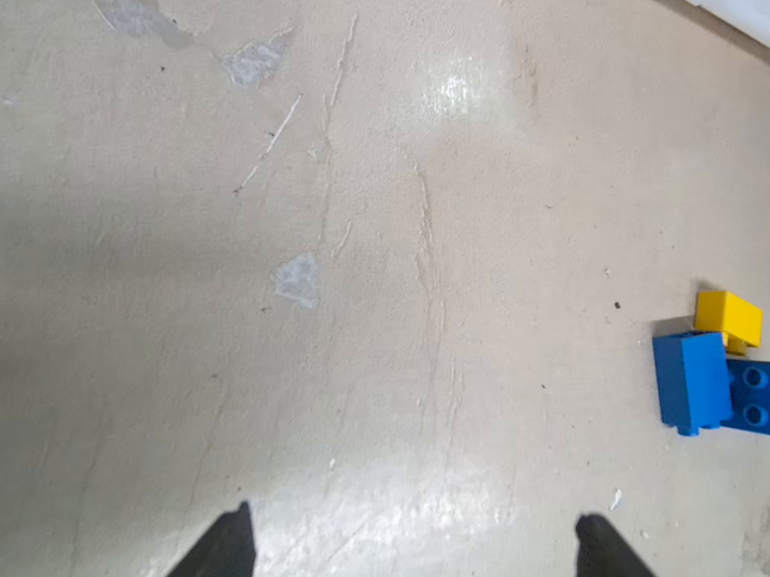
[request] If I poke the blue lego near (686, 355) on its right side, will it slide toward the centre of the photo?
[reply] Yes.
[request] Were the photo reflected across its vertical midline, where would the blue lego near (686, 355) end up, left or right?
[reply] Left.
